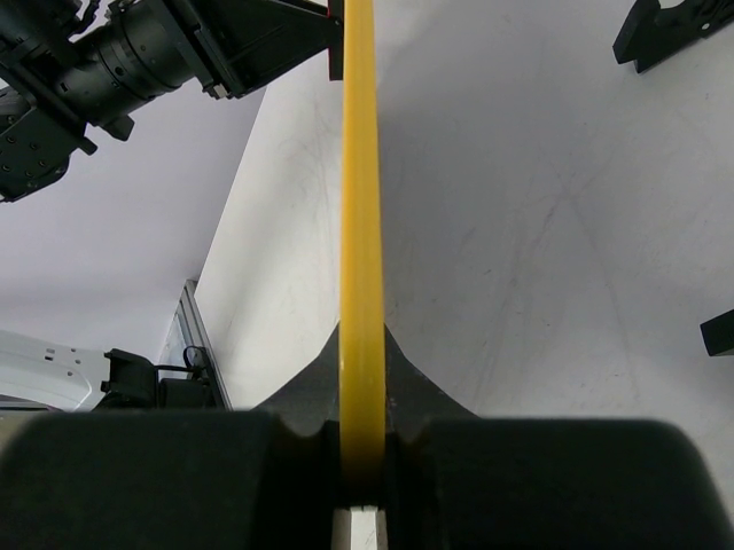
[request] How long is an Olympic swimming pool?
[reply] 50 meters
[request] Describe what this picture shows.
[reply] A long yellow bar is held upright in the view by dark gripper jaws over a scuffed white surface, with a black robot arm at the top left.
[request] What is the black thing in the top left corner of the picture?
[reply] A robot arm with a gripper
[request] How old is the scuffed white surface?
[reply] I can't tell its age from the photo.
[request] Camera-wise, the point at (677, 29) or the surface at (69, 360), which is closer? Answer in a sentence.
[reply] For the point at (677, 29) versus the surface at (69, 360), closer to the camera is the point at (677, 29).
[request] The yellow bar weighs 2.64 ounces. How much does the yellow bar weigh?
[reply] The yellow bar weighs 2.64 ounces.
